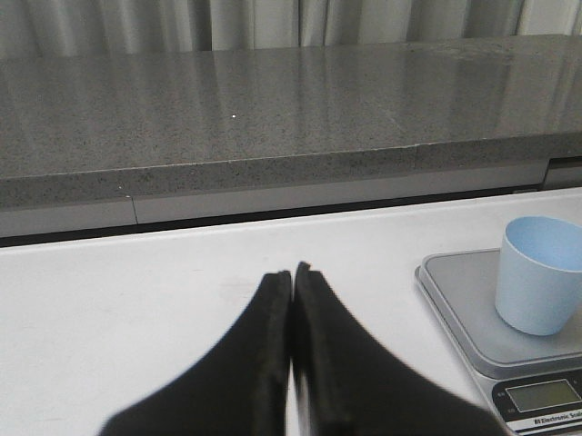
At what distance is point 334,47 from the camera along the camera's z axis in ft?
3.720

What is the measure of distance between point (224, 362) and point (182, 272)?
46.8 cm

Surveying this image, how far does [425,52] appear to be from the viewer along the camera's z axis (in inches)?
42.42

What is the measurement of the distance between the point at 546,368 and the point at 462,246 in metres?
0.204

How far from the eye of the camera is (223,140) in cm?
61.6

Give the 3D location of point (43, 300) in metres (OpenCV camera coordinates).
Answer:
(-0.268, 0.110, 0.485)

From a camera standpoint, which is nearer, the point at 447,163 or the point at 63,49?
the point at 447,163

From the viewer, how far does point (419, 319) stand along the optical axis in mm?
457

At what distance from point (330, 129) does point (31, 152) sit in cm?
40.2

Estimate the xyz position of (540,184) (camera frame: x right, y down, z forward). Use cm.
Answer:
(37.7, -2.0, 68.1)

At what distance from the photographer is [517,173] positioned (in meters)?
0.661

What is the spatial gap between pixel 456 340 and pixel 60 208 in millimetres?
478

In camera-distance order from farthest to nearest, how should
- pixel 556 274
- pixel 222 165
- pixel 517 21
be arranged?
pixel 517 21 > pixel 222 165 > pixel 556 274

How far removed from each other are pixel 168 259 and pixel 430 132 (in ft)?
1.302

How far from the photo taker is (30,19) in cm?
102.1

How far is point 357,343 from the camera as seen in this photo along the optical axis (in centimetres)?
8.1

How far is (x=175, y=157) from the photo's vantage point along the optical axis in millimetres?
571

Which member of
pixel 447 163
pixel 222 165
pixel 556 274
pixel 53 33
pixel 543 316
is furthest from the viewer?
pixel 53 33

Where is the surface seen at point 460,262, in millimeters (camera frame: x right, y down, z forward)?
(180, 69, 478)

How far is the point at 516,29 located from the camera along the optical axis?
3.950ft

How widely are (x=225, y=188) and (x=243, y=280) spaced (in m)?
0.130

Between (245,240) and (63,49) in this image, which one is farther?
(63,49)

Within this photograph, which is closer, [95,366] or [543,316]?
[543,316]
